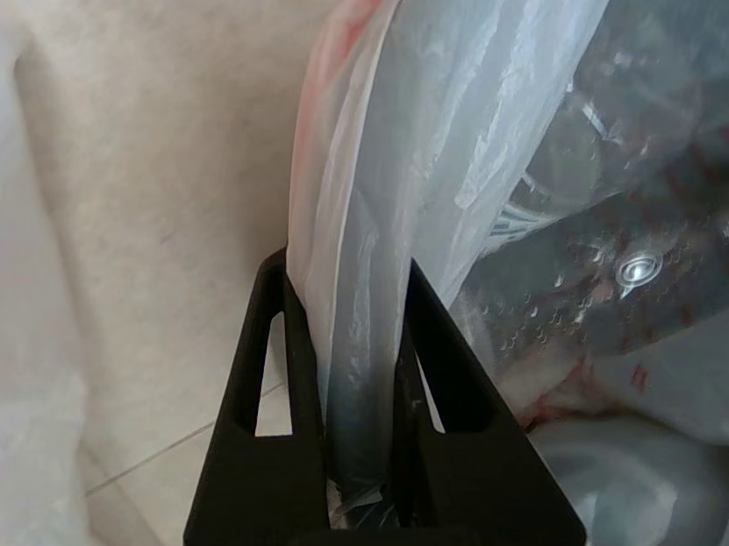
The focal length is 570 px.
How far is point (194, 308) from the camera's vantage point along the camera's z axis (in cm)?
41.8

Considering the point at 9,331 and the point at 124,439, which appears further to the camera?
the point at 124,439

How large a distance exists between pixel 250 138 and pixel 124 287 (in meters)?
0.14

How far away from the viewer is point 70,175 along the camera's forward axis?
36.5 cm

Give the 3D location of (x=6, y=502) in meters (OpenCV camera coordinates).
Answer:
(-0.205, 0.132, 0.301)

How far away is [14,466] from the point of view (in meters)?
0.31

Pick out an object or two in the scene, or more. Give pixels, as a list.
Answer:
- full trash bag [515, 140]

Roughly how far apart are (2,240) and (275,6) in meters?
0.23

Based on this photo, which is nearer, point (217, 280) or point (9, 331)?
point (9, 331)

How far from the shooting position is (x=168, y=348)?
418 millimetres

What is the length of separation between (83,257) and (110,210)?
0.04 meters

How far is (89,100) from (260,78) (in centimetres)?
11.6

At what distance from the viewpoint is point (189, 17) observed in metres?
0.37

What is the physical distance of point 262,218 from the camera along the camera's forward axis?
1.366 feet

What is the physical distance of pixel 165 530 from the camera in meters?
0.46

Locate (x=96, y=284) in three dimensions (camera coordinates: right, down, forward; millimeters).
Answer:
(-191, 8, 386)

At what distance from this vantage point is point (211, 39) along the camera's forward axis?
14.70 inches
